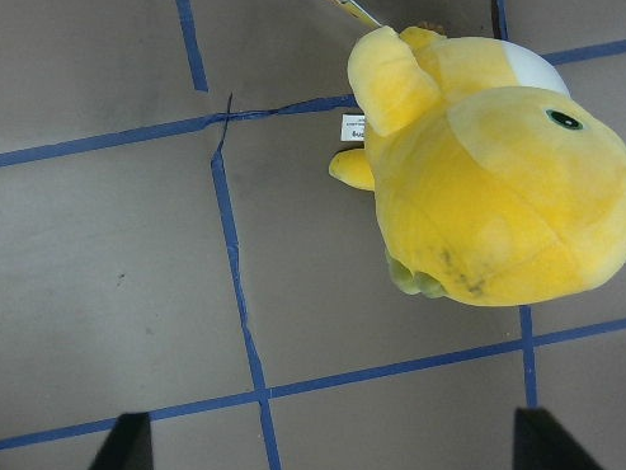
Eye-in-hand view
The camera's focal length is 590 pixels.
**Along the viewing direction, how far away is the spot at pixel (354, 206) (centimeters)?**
48.1 centimeters.

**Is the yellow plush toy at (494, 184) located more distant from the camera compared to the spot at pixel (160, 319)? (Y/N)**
N.

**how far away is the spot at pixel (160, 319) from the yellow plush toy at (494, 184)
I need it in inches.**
12.6 inches.

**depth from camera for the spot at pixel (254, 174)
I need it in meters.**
0.464 meters.

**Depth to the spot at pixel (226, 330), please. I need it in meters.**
0.496 meters.

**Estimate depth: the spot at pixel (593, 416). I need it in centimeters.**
55.7 centimeters.

